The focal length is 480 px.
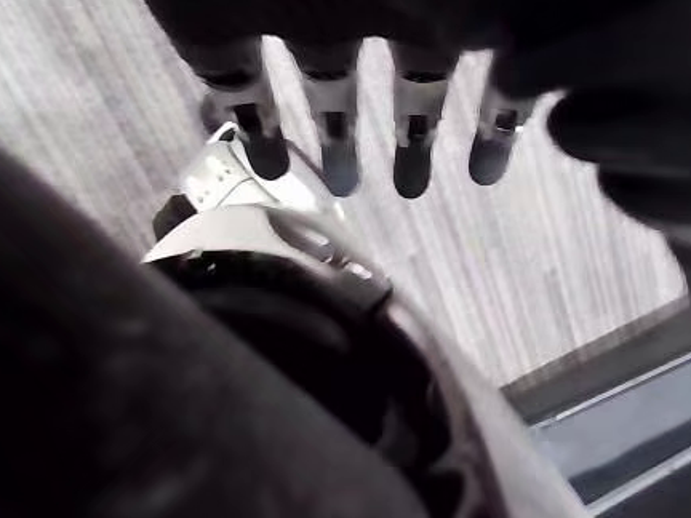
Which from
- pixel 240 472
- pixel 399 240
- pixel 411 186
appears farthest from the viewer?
pixel 399 240

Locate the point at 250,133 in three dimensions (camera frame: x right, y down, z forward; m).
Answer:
(-0.026, -0.034, 0.142)

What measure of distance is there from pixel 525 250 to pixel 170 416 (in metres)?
0.709

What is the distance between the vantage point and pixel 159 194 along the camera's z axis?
0.620 meters

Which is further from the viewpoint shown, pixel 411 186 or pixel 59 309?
pixel 411 186

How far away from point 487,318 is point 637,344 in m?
0.261

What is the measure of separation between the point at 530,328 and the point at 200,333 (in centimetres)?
73.8

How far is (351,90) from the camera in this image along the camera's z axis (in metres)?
0.136

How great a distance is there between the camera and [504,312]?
2.374 feet

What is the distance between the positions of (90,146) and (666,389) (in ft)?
2.612

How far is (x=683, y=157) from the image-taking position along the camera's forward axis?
6.1cm

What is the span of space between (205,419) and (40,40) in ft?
2.100

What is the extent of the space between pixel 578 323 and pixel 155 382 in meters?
0.800

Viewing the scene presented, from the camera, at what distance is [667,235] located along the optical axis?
74 millimetres

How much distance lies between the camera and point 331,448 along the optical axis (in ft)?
0.235

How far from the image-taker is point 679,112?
0.190 feet

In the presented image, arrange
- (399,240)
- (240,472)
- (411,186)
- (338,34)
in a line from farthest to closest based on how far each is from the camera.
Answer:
(399,240), (411,186), (338,34), (240,472)

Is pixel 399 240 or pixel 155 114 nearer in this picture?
pixel 155 114

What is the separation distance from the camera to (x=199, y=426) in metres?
0.062

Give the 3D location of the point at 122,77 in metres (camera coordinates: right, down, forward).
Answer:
(-0.242, -0.197, 0.589)

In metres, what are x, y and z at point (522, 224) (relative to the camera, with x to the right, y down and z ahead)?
(0.260, -0.050, 0.697)

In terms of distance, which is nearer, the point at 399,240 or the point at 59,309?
the point at 59,309

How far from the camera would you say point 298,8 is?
0.080 metres
